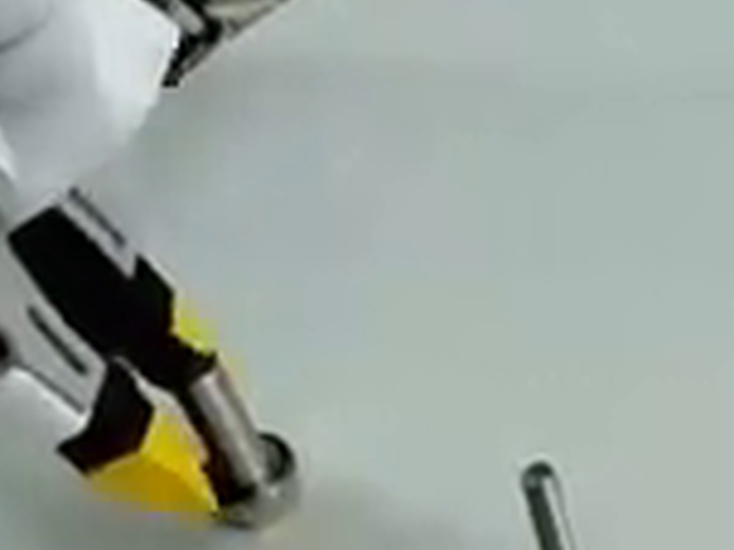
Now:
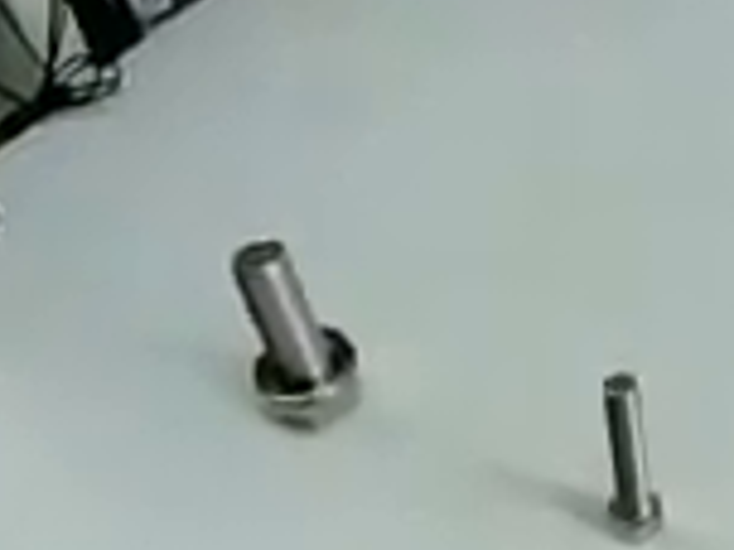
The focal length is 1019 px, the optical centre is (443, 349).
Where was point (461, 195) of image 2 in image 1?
[392, 295]
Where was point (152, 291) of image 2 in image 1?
hidden
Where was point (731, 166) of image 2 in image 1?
[652, 249]
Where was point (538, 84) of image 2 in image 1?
[464, 181]
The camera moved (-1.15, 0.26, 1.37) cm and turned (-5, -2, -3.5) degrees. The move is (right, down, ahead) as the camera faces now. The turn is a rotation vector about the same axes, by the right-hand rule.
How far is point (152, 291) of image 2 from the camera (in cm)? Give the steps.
Same point in image 1: hidden, so can't triangulate
Depth by eye ≈ 43.4 cm
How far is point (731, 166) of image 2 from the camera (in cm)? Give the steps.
Same point in image 1: (652, 249)
Lens distortion: too large to triangulate
Depth by eye ≈ 41.0 cm
